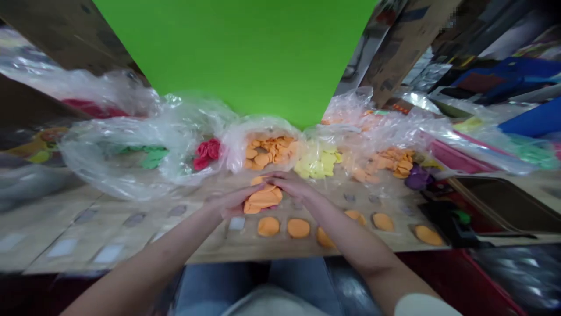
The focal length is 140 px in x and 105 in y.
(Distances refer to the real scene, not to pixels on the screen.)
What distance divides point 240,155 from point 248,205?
0.708ft

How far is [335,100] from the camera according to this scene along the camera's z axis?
2.159ft

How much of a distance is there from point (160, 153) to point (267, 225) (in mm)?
527

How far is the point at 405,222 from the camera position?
0.43m

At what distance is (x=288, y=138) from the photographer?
2.050 ft

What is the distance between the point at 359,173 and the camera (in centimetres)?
53.7

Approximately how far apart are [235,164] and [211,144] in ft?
0.51

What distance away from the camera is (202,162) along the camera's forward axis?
0.49 metres

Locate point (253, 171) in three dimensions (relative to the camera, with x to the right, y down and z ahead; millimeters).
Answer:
(-105, 69, 481)

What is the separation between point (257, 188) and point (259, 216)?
6.89 inches

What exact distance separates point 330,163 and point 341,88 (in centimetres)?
102.8

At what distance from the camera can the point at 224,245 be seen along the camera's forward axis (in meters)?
0.34

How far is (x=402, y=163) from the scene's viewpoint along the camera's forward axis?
1.950 feet

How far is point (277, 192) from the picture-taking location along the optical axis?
0.31 meters

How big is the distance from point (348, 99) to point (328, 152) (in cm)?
38.7

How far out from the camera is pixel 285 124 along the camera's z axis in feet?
1.55

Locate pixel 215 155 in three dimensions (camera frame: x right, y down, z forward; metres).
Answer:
(-0.255, -0.006, 0.518)

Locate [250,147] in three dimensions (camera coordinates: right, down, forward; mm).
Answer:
(-140, -55, 582)
